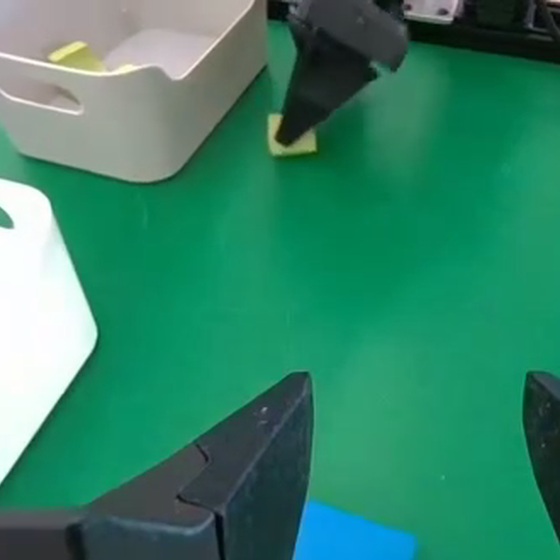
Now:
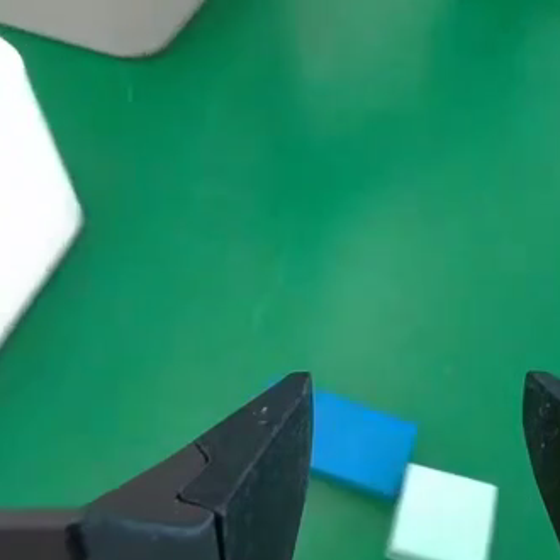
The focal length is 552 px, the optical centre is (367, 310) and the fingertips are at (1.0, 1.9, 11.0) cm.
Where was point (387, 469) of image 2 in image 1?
out of view
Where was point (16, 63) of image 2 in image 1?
[45, 206]
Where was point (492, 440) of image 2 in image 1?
[491, 553]
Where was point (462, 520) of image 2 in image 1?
out of view
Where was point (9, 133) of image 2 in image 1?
[37, 272]
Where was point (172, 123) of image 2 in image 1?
[183, 242]
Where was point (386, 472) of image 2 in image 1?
out of view
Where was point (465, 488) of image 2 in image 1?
out of view
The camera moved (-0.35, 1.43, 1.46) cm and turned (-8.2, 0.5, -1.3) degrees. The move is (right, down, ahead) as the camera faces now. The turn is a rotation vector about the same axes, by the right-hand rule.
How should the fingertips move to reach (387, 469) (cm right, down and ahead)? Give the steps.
Same point in image 1: out of view, so can't triangulate
Depth by eye ≈ 20.2 cm
Right of the camera = (x − centre x) × depth ÷ focal length = (387 − 367) × 20.2 ÷ 552 = 0.7 cm
Down from the camera = (y − centre y) × depth ÷ focal length = (469 − 310) × 20.2 ÷ 552 = 5.8 cm
From the fingertips = (right, down, depth) − fingertips = (0.7, 5.8, 20.2) − (1.0, 1.9, 11.0) = (-0.3, 3.9, 9.2) cm
Would closing now pinch that exact spot? no
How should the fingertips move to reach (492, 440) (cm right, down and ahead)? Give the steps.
Same point in image 1: (491, 553)
Lens distortion: small
With the camera's turn undone = (491, 553) rotated by (8.2, -0.5, 1.3) degrees = (475, 466)
Parallax in y = 466 − 440 = 26 px
Pixels from centre = 466 − 310 = 156 px
Depth = (focal length × move down − pixels from centre × move ahead) ÷ parallax = (552 × 1.43 − 156 × 1.46) ÷ 26 = (789.36 − 227.76) ÷ 26 = 561.6 ÷ 26 = 21.6 cm
Right of the camera = (x − centre x) × depth ÷ focal length = (492 − 367) × 21.6 ÷ 552 = 4.9 cm
Down from the camera = (y − centre y) × depth ÷ focal length = (440 − 310) × 21.6 ÷ 552 = 5.1 cm
From the fingertips = (right, down, depth) − fingertips = (4.9, 5.1, 21.6) − (1.0, 1.9, 11.0) = (3.9, 3.2, 10.6) cm
Would closing now pinch that exact spot? no
